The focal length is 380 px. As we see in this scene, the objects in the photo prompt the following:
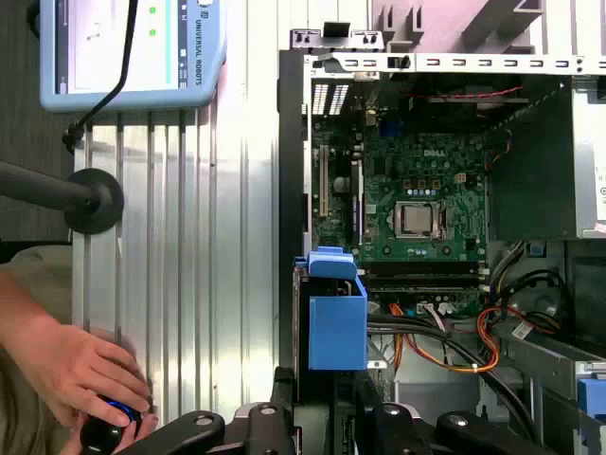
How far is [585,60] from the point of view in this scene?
313mm

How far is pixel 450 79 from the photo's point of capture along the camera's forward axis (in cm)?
32.7

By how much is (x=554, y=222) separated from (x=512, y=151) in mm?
106

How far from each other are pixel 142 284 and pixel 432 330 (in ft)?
1.153

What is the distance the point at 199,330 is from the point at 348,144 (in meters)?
0.296

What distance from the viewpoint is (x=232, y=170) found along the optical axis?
0.470 meters

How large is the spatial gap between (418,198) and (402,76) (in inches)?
7.00

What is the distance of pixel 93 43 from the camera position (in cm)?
44.6

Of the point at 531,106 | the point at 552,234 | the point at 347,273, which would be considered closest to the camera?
the point at 347,273

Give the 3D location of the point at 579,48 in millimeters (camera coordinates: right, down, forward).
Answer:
(368, -245, 495)

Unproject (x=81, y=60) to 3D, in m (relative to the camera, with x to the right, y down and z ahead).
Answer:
(-0.267, -0.207, 0.446)

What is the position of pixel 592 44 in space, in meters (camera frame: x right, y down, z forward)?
(0.386, -0.251, 0.495)

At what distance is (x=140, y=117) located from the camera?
47.8 centimetres

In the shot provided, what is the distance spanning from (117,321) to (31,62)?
1307 millimetres

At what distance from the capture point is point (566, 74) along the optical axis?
1.025 feet

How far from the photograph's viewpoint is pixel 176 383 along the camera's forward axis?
0.467 meters

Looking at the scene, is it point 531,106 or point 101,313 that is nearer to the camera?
point 531,106

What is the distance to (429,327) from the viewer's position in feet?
1.312

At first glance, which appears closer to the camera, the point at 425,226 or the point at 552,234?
the point at 552,234

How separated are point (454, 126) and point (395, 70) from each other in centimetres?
16.7

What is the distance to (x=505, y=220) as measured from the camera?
437 millimetres

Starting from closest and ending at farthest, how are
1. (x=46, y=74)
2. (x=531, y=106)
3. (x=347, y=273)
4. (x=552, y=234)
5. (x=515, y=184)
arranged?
(x=347, y=273) < (x=552, y=234) < (x=531, y=106) < (x=515, y=184) < (x=46, y=74)
